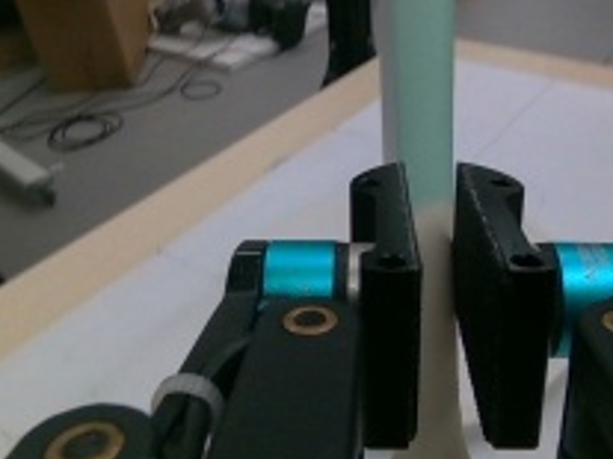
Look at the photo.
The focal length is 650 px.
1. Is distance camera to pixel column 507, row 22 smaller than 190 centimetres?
no
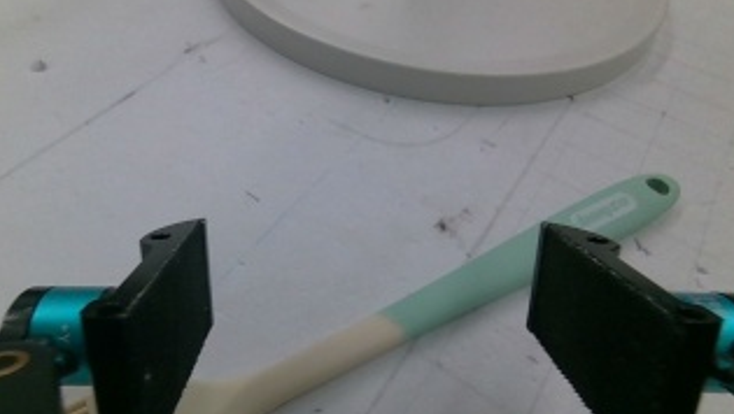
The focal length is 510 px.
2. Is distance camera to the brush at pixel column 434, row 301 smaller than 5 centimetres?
no
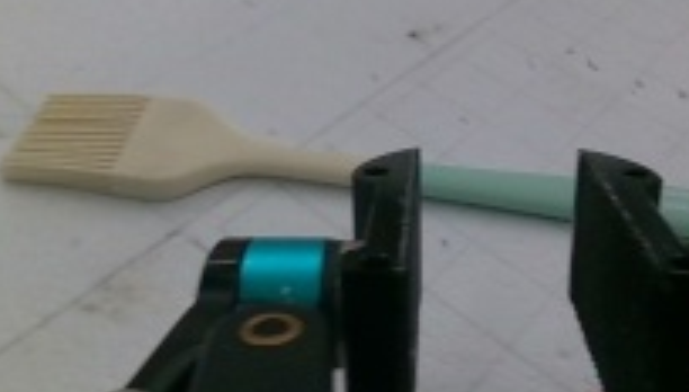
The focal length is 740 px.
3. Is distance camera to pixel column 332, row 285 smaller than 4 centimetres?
no
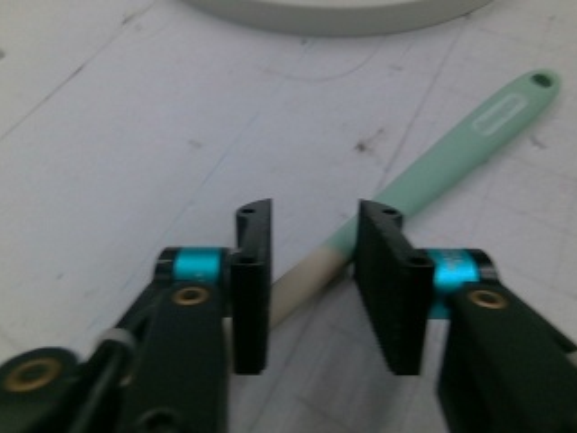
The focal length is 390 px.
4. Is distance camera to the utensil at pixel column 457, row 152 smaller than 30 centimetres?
yes
